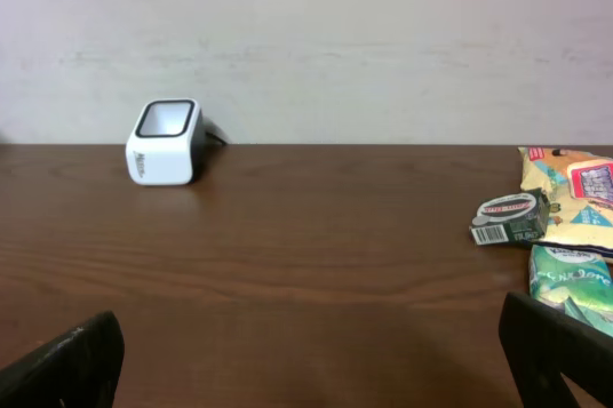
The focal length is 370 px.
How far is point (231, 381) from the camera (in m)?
0.262
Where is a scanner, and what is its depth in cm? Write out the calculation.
Pixel: (165, 142)
Edges: (128, 141), (204, 141)
Span in the image = 204 - 128 = 76 px
Actual span: about 9.9 cm
Depth = focal length * actual span / span in the image = 370 * 9.9 / 76 = 48.2 cm
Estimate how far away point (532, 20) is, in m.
0.481
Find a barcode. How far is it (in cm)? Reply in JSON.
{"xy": [496, 234], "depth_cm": 35.8}
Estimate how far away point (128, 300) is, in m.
0.330
